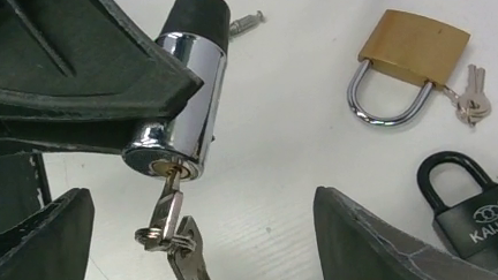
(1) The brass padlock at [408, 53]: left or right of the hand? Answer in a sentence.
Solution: The brass padlock at [408, 53] lies to the gripper's right.
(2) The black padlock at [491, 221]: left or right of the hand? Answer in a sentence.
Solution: The black padlock at [491, 221] lies to the gripper's right.
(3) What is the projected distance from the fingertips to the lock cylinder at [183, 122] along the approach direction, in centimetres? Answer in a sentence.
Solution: The gripper's remaining advance to be level with the lock cylinder at [183, 122] is 1.2 centimetres.
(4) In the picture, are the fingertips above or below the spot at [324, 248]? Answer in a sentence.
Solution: The fingertips appear above the spot at [324, 248] in the picture.
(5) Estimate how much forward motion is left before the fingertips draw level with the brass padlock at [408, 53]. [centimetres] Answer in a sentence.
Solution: Projected onto the approach axis, the distance from the fingertips to the brass padlock at [408, 53] comes to 20.6 centimetres.
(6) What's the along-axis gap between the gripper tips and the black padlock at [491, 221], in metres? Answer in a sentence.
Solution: Counting only the direction the gripper points, the black padlock at [491, 221] is ahead of the jaw tips by 0.067 metres.
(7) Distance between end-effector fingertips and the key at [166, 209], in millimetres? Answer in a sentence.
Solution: The gap from the gripper tips to the key at [166, 209] is around 16 millimetres.
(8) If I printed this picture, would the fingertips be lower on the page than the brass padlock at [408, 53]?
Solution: Yes.
